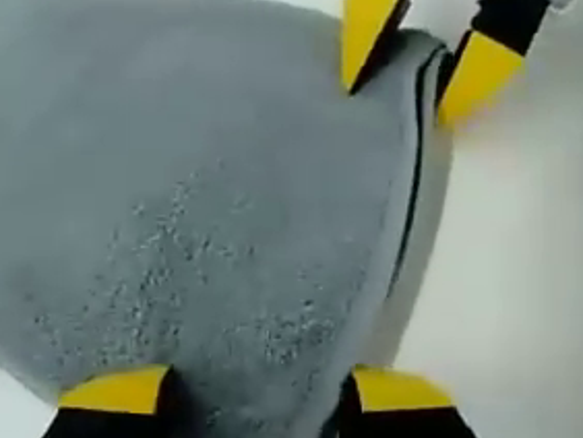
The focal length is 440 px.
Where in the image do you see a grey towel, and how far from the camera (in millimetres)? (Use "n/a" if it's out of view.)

(106, 166), 159 millimetres

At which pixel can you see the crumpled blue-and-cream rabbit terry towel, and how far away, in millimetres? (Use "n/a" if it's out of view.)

n/a

